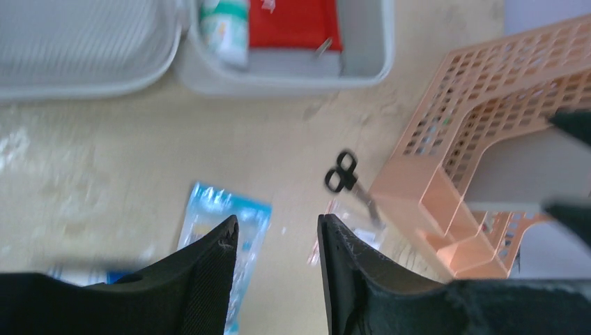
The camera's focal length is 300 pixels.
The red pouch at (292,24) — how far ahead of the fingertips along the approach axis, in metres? 0.26
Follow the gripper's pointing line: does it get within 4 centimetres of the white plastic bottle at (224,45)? no
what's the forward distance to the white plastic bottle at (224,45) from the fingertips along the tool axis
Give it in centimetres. 17
